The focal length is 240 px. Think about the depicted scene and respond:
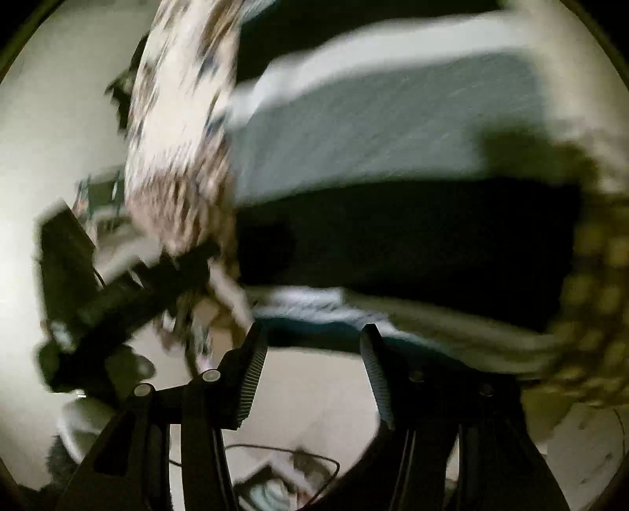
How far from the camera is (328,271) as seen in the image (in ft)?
0.606

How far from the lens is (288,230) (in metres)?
0.200

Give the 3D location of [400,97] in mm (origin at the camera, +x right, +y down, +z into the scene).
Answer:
(54, -104, 116)

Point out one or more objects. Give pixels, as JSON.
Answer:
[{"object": "cable", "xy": [276, 449]}]

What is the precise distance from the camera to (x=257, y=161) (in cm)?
20.4

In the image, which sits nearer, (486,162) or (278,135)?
(486,162)

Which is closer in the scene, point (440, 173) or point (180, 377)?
point (440, 173)

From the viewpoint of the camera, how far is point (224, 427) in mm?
64

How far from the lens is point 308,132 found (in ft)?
0.536

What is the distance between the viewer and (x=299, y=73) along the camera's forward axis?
0.150 metres

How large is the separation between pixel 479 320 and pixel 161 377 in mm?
2661

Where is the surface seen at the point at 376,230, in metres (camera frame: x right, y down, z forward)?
(0.041, -0.023, 0.152)

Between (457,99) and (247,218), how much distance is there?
206 mm

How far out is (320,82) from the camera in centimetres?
14.3

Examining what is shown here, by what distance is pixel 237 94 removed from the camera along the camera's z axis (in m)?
0.199

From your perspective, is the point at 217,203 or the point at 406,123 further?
the point at 217,203

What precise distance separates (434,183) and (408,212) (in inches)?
0.96

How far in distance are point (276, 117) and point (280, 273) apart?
140 millimetres
